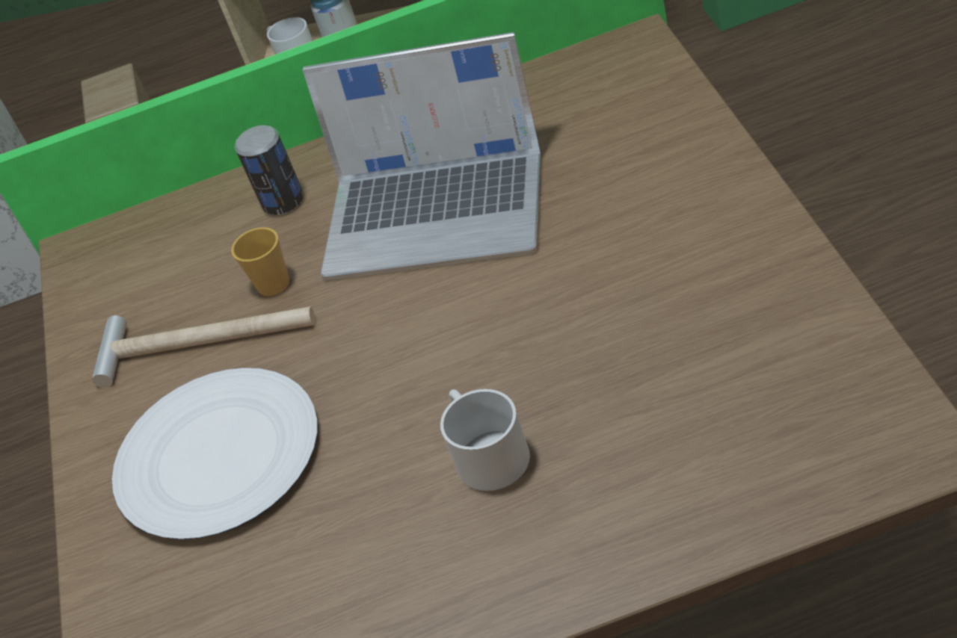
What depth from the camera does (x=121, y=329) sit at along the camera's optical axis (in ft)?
6.21

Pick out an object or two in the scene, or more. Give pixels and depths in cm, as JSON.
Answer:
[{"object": "plate", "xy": [214, 453], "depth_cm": 170.9}, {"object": "hammer", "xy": [187, 338], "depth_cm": 184.5}]

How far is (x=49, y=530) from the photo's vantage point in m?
2.92

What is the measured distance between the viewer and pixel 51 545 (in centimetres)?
288.6

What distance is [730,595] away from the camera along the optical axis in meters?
2.43

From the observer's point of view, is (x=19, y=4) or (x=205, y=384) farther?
(x=19, y=4)

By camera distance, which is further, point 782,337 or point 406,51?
point 406,51

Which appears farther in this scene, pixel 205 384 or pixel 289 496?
pixel 205 384

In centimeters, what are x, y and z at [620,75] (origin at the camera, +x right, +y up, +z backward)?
(21.3, 36.6, -206.2)

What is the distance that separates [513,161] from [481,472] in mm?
573

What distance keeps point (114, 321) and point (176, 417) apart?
0.712ft

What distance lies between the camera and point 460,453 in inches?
60.35

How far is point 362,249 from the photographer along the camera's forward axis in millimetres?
1902

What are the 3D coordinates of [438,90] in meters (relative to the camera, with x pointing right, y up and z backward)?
(-0.056, 0.318, -1.917)

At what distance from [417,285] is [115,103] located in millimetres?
2033

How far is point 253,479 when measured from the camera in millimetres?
1663

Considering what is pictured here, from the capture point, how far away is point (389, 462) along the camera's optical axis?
163.7 cm

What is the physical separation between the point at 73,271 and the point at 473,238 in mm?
621
